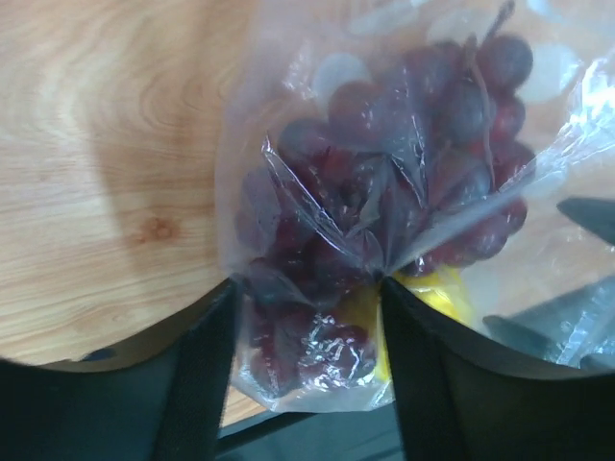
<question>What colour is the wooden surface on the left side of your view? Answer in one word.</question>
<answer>Tan</answer>
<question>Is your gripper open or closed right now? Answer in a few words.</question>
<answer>Partly open</answer>
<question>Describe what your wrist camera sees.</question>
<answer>A clear plastic bag of dark red grapes lies on a light wood-grain surface, with something yellow partly visible beside the grapes. Two black gripper fingers reach in from the bottom of the view, near the lower part of the bag. There are dark areas at the bottom and right of the scene.</answer>
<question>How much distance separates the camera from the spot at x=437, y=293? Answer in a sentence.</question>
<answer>The spot at x=437, y=293 sits about 15.6 centimeters away.</answer>
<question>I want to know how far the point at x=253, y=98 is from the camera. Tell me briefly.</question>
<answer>15.1 centimeters.</answer>
